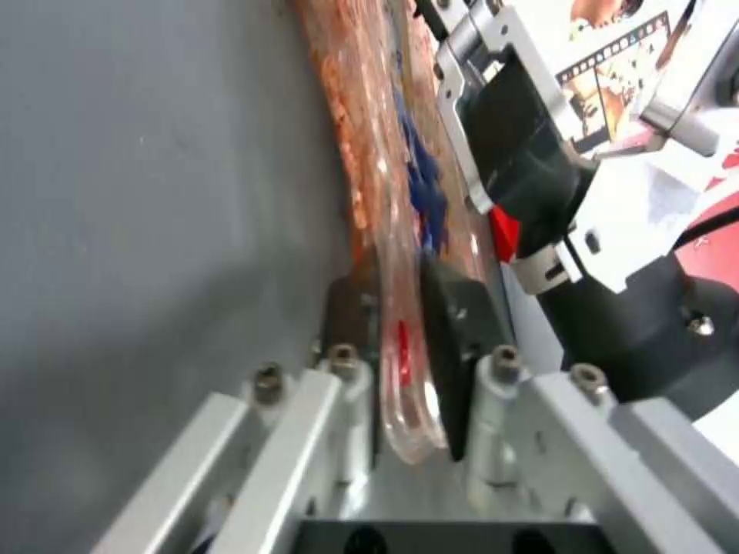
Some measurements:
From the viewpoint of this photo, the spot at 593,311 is 5.6 inches away.
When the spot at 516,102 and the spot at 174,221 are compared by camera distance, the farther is the spot at 516,102.
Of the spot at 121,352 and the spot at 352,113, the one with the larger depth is the spot at 352,113.
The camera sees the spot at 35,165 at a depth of 3.3 inches.
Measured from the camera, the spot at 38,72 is 3.5 inches away.
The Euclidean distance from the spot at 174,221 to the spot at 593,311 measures 5.8 inches.
